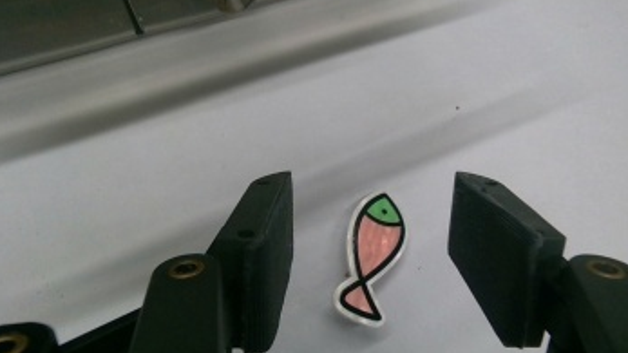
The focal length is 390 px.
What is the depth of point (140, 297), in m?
0.141
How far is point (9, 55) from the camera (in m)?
0.091
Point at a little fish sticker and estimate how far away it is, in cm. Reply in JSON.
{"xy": [371, 257], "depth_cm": 15.2}
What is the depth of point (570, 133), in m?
0.194
